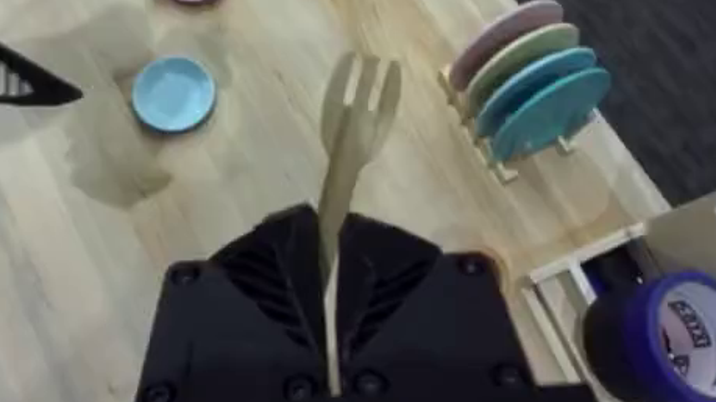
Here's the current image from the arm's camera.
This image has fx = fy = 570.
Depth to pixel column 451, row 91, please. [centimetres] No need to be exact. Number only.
56
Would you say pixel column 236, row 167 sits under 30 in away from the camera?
Yes
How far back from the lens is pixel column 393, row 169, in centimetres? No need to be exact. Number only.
55
